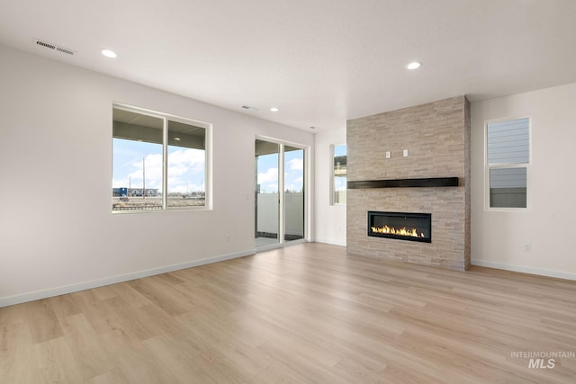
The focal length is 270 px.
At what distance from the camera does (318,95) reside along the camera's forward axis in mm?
4352

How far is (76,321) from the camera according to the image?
8.54ft

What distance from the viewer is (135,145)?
407 centimetres

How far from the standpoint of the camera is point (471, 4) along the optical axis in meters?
2.23

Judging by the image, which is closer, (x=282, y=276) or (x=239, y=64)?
(x=239, y=64)

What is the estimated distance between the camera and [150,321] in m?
2.60

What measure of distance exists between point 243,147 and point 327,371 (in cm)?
427

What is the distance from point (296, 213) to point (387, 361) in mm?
4872

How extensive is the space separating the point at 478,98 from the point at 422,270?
3002mm

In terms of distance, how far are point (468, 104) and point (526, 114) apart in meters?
0.80

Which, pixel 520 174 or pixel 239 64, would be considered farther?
pixel 520 174

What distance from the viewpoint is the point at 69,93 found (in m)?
3.34

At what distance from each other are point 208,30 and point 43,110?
7.43 feet

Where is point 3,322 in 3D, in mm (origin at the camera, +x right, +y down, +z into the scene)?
(-2733, 1252, 2564)

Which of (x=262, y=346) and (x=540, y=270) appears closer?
(x=262, y=346)

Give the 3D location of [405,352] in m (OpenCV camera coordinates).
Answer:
(0.92, 1.25, 2.09)

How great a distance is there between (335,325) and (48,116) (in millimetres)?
4003

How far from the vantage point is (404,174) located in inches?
194

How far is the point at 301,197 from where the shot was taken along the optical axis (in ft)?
22.5

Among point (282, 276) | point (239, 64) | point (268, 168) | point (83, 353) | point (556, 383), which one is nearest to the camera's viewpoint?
point (556, 383)

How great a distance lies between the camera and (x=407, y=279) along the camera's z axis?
390 centimetres

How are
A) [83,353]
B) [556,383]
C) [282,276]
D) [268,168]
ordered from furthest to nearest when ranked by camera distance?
[268,168] > [282,276] > [83,353] > [556,383]

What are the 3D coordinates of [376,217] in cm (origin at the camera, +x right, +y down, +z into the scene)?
(177, 50, 533)
